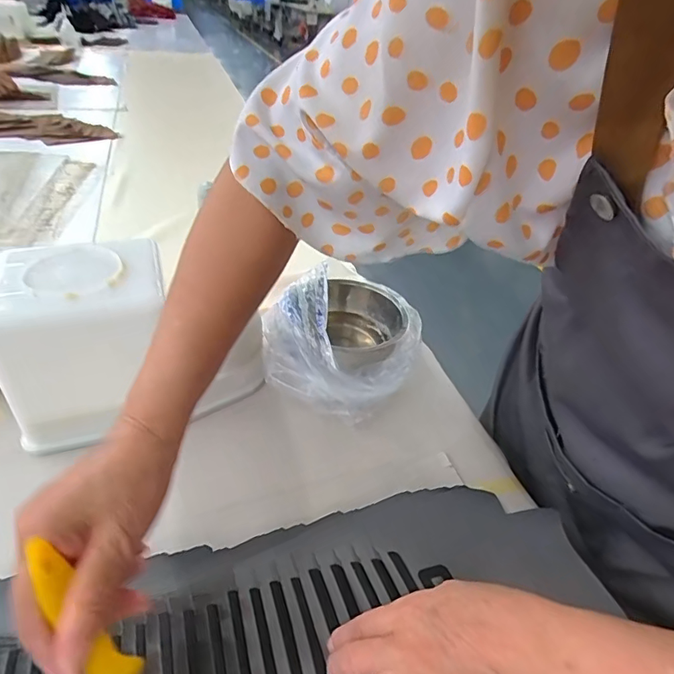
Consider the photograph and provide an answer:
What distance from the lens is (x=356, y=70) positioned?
26.7 centimetres

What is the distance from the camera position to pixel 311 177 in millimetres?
309

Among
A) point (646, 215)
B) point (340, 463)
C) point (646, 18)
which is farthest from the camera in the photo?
point (340, 463)

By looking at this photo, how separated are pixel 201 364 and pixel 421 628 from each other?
0.702 feet

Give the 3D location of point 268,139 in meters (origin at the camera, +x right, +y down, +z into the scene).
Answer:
(-0.046, -0.134, 0.318)

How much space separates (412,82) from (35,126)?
4.500 feet

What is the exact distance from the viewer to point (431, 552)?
0.410m

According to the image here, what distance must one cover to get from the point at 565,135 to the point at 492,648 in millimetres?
282

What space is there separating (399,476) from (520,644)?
0.211 meters

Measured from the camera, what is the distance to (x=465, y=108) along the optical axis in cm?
24.6

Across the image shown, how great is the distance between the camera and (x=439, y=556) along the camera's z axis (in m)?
0.409

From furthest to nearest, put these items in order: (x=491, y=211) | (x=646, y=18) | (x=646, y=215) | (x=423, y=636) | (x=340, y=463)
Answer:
(x=340, y=463) > (x=423, y=636) > (x=491, y=211) > (x=646, y=215) > (x=646, y=18)

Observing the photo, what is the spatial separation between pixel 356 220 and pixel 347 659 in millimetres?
292

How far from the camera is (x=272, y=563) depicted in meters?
0.394

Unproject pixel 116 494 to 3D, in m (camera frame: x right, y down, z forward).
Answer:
(-0.124, 0.089, 0.265)

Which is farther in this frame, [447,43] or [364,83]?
[364,83]

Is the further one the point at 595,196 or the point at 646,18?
the point at 595,196

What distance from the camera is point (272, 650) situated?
346 millimetres

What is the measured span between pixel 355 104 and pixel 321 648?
372 millimetres

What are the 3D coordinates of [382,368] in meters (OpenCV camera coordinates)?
(0.052, 0.036, 0.537)

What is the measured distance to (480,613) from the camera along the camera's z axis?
284mm

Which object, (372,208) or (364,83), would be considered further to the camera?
(372,208)

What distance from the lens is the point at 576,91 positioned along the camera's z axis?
0.211 m
